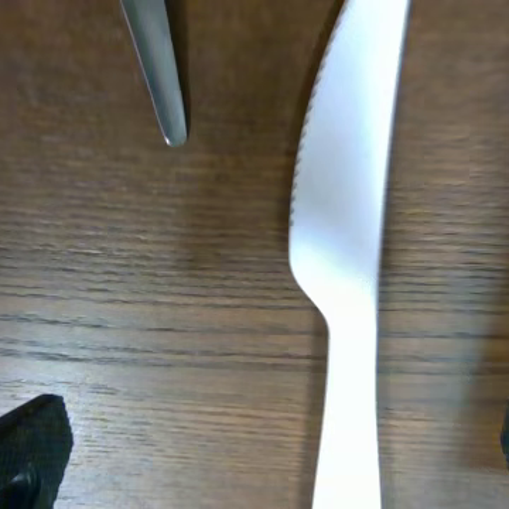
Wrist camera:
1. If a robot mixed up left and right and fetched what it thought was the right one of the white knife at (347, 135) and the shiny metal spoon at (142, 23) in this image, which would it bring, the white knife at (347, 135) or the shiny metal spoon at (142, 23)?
The shiny metal spoon.
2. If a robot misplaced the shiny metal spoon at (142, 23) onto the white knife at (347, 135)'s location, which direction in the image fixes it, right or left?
Left.
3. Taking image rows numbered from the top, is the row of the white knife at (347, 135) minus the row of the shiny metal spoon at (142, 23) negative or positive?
Positive.
